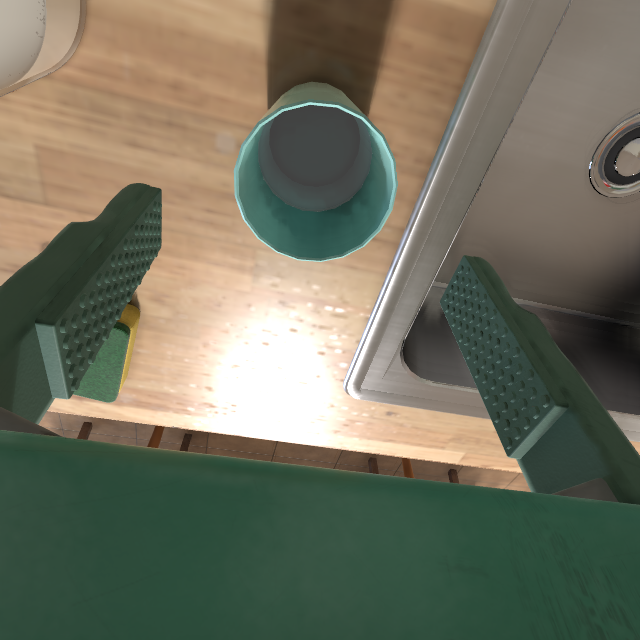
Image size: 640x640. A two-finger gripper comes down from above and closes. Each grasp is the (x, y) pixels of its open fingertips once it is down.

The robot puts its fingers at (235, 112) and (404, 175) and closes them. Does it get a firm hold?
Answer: Yes

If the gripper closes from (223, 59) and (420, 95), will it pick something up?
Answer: No

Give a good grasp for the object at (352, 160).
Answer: [[227, 179], [397, 196]]

